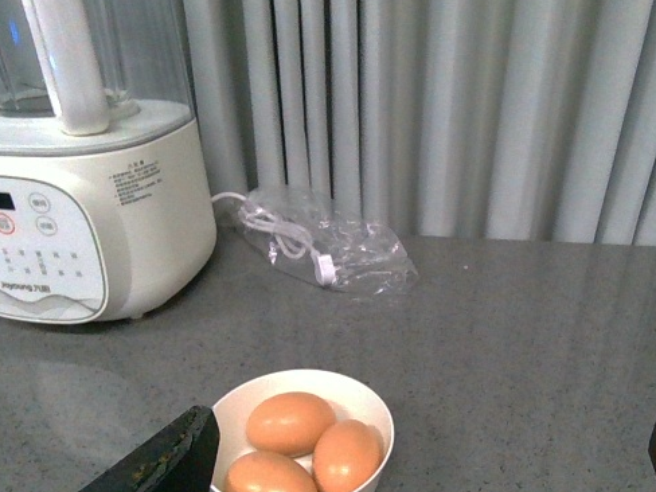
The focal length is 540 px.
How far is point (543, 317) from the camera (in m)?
0.53
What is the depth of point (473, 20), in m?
0.58
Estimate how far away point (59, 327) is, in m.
0.50
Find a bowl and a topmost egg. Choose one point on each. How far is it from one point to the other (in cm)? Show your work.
Bowl: at (348, 397), depth ≈ 36.5 cm
Topmost egg: at (287, 425), depth ≈ 34.1 cm
Offset in the image plane ≈ 4.0 cm
Depth offset = 36.5 - 34.1 = 2.4 cm
Total distance = sqrt(offset in the image plane^2 + depth offset^2) = sqrt(4.0^2 + 2.4^2) = 4.7 cm
